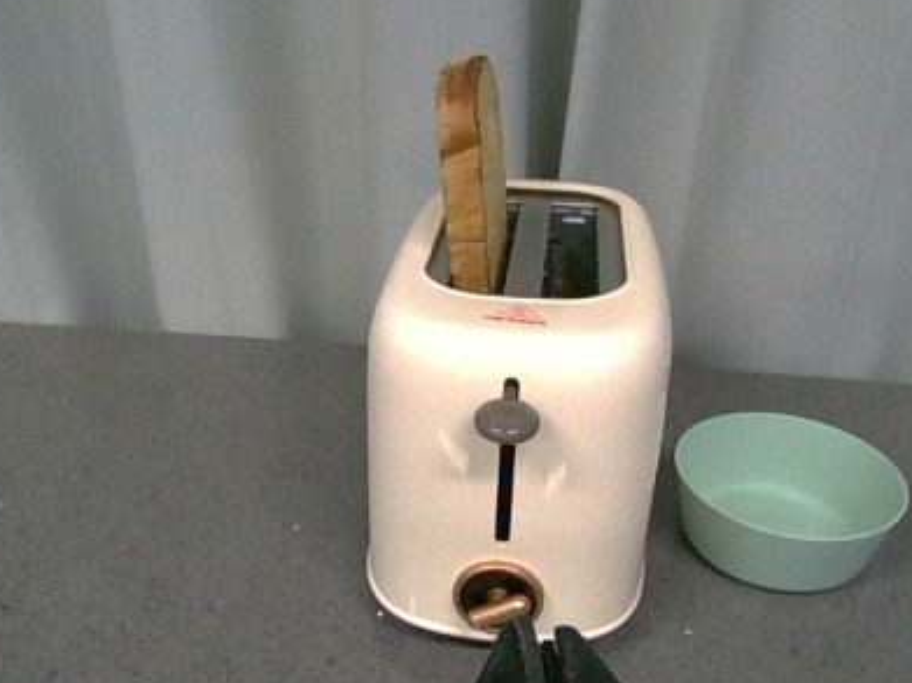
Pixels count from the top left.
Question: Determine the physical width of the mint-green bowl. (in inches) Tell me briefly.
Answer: The real-world width of the mint-green bowl is close to 4.5 inches.

